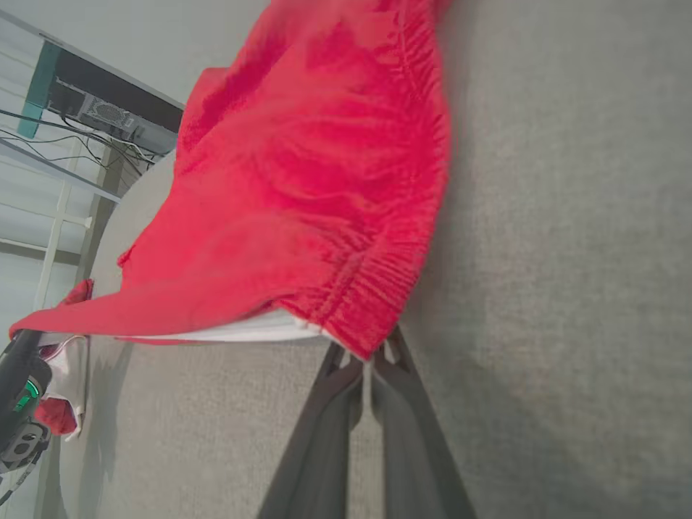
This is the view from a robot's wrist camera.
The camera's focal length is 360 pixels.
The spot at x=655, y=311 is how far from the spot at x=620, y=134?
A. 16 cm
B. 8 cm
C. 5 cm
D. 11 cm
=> C. 5 cm
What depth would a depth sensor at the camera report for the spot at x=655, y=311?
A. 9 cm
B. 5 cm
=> A. 9 cm
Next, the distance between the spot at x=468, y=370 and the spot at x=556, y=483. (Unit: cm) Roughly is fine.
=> 4 cm
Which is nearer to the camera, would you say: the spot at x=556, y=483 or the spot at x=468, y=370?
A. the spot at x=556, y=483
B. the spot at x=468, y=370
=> A. the spot at x=556, y=483
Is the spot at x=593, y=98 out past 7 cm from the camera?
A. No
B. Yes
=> B. Yes
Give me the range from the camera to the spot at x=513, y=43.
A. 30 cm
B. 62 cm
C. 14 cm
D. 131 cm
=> C. 14 cm
